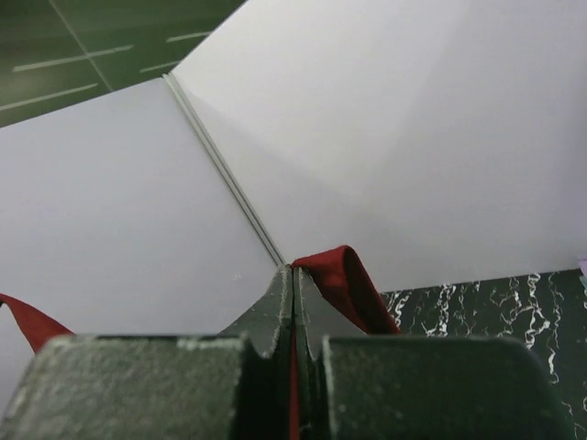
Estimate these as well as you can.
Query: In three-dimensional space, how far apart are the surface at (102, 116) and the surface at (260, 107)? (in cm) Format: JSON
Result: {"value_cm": 42.8}
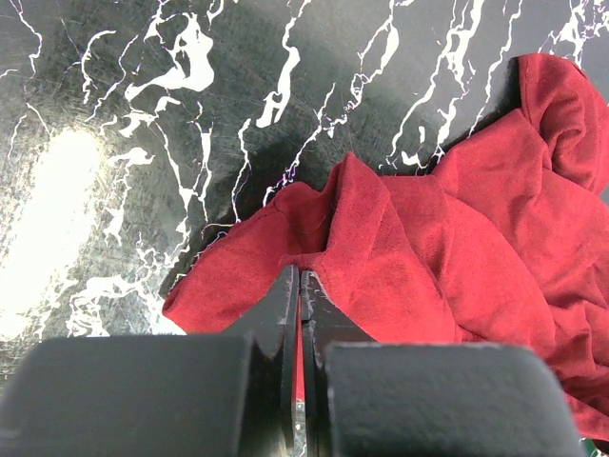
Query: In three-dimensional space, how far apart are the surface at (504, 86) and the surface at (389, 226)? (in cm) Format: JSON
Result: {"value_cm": 17.1}
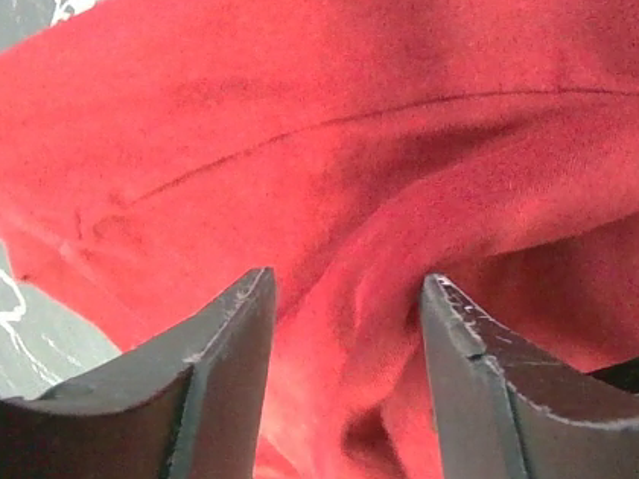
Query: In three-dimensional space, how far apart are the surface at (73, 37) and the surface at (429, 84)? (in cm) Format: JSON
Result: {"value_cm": 11.8}
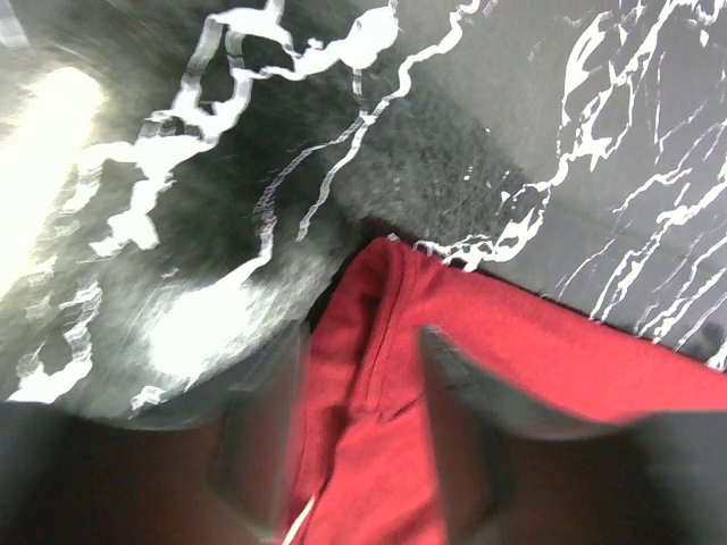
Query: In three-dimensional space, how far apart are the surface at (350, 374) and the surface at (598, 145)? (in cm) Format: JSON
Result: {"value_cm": 14.8}
